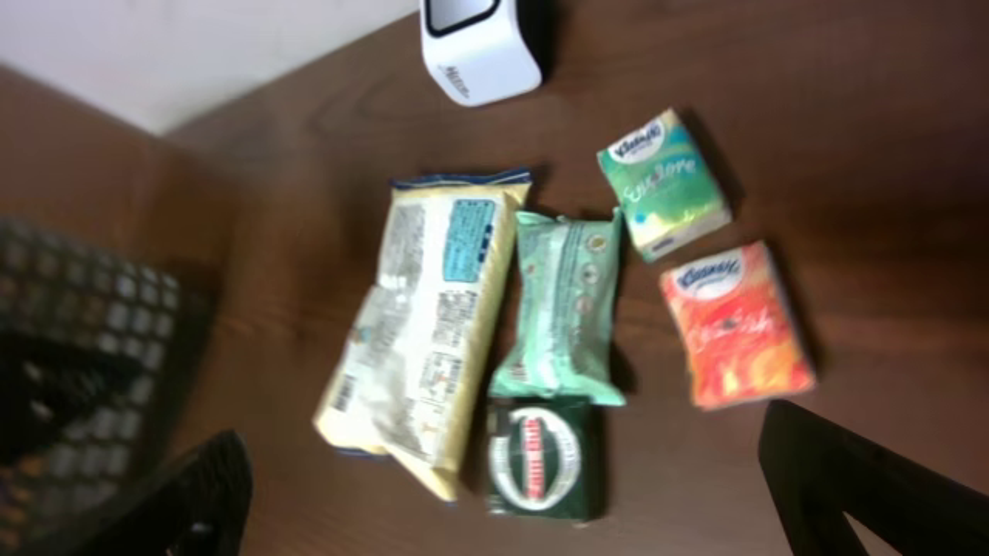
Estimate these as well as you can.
1. So how long's the packet at [396, 406]?
0.196 m.
2. I want to know how far the packet at [396, 406] is from the pale green pouch at [553, 365].
0.112 m.
3. Depth to the pale green pouch at [553, 365], please.
0.279 m.
